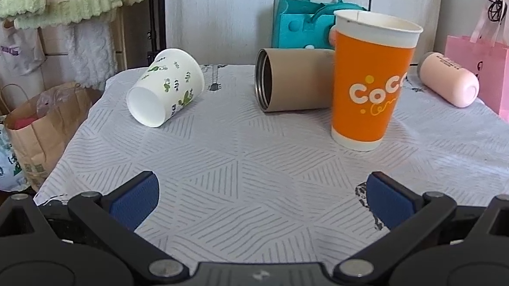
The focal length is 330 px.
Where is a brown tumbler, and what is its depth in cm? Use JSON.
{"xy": [292, 78], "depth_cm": 35.7}
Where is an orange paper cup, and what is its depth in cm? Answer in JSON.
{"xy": [376, 45], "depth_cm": 26.9}
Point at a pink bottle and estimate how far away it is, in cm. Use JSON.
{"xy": [456, 84], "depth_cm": 42.1}
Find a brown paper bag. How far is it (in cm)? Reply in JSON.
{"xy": [41, 143], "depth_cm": 78.1}
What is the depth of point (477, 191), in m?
0.26
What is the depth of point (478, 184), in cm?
26.8
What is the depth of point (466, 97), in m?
0.42
